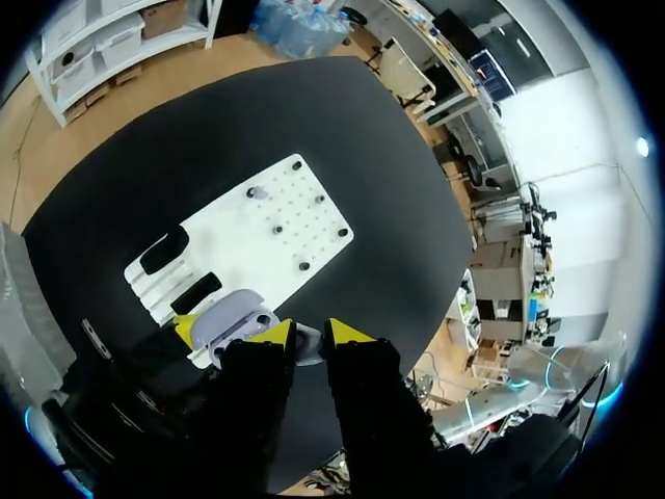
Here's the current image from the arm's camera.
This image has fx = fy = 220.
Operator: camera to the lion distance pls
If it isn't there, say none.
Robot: none
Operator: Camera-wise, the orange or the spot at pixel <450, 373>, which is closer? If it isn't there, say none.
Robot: none
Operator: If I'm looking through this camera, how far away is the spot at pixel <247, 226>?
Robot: 27 cm.
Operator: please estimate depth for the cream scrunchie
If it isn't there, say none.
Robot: none
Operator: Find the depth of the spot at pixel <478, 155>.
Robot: 181 cm.
